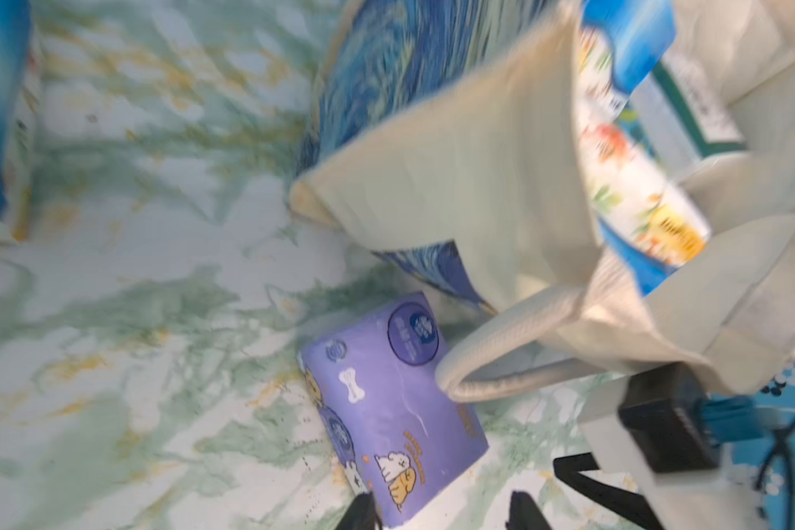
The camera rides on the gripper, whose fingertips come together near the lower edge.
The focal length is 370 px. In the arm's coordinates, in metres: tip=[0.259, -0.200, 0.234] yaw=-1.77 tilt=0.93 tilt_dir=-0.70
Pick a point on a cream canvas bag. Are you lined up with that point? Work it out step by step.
Cream canvas bag: pixel (460, 175)
Spot straight below the gripper: (435, 512)
Gap right in the image ≈ 0.027 m
Gap up in the image ≈ 0.118 m
Image right, in the arm's axes = (cos(yaw), sin(yaw)) = (cos(-1.77), sin(-1.77)) = (-0.198, -0.980)
Image up, in the arm's axes = (-sin(yaw), cos(yaw)) = (0.980, -0.198)
Move = gap right × image right + gap up × image up = 0.027 × (-0.198, -0.980) + 0.118 × (0.980, -0.198) = (0.110, -0.050) m
New position = tip + move = (0.259, -0.200) + (0.110, -0.050) = (0.369, -0.250) m
Length of the move = √(0.110² + (-0.050)²) = 0.121 m
Lined up (within 0.02 m)? 0.121 ≥ 0.02, so no
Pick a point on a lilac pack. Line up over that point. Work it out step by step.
Lilac pack: pixel (408, 438)
Spot straight below the gripper: (435, 512)
Gap right in the image ≈ 0.079 m (as if seen from straight overhead; perspective puts the point's pixel left of the landing spot)
Gap up in the image ≈ 0.014 m
Image right, in the arm's axes = (cos(yaw), sin(yaw)) = (cos(-1.77), sin(-1.77)) = (-0.198, -0.980)
Image up, in the arm's axes = (-sin(yaw), cos(yaw)) = (0.980, -0.198)
Move = gap right × image right + gap up × image up = 0.079 × (-0.198, -0.980) + 0.014 × (0.980, -0.198) = (-0.002, -0.080) m
New position = tip + move = (0.259, -0.200) + (-0.002, -0.080) = (0.257, -0.280) m
Length of the move = √((-0.002)² + (-0.080)²) = 0.080 m
Lined up already (within 0.02 m)? 0.080 ≥ 0.02, so no
